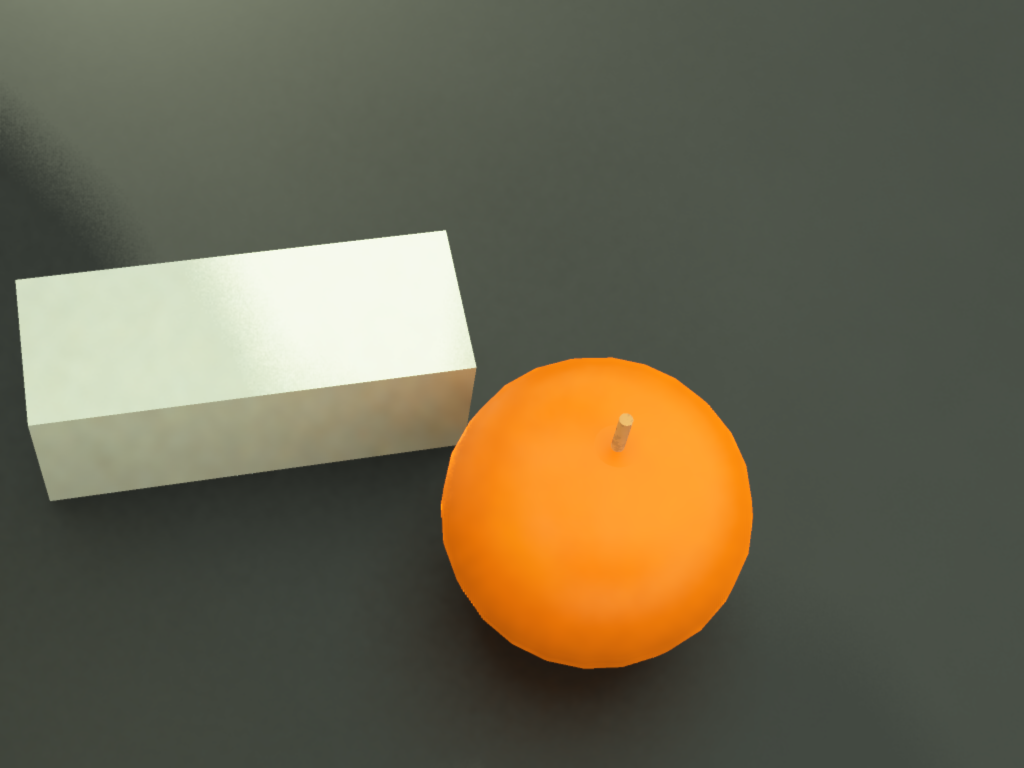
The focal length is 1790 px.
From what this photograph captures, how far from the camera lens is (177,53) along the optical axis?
1.396 feet

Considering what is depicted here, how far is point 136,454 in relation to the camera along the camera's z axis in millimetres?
356

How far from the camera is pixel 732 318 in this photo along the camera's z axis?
40.4 cm

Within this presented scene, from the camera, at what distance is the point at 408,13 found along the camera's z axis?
438mm

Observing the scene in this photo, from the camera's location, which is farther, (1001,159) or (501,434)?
(1001,159)

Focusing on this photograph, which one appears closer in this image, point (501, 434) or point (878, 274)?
point (501, 434)

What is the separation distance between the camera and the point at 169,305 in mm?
353

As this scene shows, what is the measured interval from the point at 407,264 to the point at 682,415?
0.069m

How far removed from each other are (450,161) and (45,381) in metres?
0.118

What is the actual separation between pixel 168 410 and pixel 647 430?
9.3 centimetres

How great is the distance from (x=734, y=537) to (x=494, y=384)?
8.0 centimetres

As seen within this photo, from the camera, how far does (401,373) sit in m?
0.351

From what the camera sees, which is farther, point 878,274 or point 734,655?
point 878,274

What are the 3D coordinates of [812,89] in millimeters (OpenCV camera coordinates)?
(74, -72, 439)

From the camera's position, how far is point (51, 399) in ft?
1.117

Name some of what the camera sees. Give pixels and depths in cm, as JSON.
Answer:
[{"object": "block", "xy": [244, 363], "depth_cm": 34.8}]

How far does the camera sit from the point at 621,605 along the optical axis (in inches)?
12.63

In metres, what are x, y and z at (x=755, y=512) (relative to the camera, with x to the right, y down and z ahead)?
(0.052, 0.027, 0.381)
